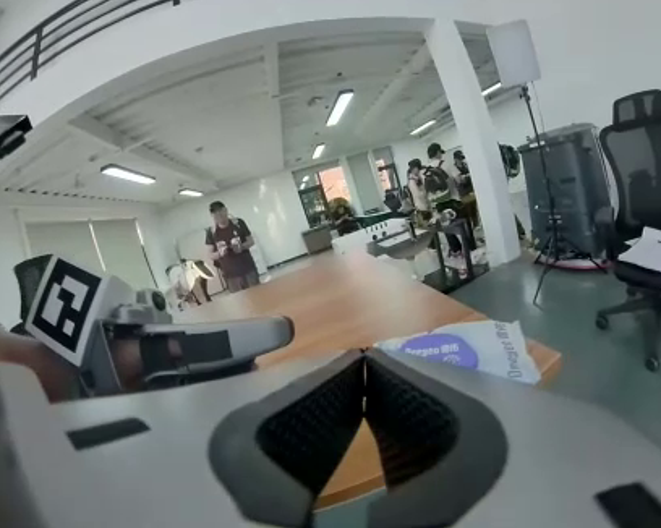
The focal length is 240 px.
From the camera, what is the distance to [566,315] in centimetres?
108.2

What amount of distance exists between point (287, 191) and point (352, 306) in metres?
4.833

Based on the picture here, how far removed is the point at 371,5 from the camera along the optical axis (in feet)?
4.286

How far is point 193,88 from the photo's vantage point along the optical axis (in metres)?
2.031

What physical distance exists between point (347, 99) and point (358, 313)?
3.238 metres

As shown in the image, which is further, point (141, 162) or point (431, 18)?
point (141, 162)

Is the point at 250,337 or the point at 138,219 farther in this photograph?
the point at 138,219

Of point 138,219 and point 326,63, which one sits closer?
point 326,63

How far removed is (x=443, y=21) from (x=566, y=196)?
186.4cm

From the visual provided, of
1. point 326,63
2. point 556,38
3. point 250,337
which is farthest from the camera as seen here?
point 326,63

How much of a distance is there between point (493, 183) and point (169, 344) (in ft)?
7.648

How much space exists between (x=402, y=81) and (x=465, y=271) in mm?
2988

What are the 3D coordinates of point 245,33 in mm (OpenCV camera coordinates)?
(-664, -1598, 1261)

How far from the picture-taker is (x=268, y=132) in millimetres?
3851

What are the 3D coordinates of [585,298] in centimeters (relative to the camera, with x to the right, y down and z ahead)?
(159.1, 28.4, 107.9)

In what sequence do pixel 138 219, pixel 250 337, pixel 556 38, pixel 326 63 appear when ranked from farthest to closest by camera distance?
pixel 138 219
pixel 326 63
pixel 556 38
pixel 250 337

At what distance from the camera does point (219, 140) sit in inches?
141.84

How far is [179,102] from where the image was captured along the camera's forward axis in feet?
7.232

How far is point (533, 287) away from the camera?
146.1 centimetres

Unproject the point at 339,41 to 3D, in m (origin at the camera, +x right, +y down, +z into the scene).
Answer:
(0.029, -2.280, 1.917)

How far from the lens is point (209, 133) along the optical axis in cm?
325.2

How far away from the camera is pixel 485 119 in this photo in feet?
5.371

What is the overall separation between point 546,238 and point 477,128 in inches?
43.43
